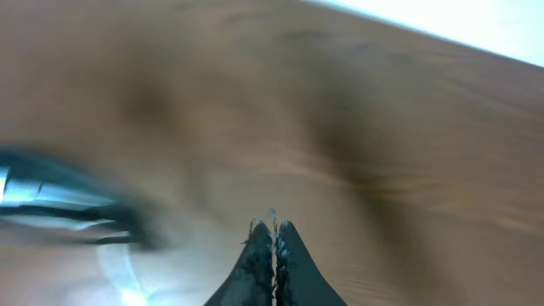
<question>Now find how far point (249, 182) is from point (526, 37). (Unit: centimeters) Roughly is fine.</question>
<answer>Best guess: 58 centimeters.</answer>
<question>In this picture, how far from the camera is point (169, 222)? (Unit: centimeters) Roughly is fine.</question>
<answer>Point (169, 222) sits about 39 centimeters away.</answer>
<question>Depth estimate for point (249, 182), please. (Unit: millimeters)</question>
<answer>About 423 millimeters.</answer>
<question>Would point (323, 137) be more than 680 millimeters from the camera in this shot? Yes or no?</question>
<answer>No.</answer>
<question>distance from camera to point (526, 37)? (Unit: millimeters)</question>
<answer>Looks like 510 millimeters.</answer>
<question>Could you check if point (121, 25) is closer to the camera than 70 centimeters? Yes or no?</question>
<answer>Yes.</answer>
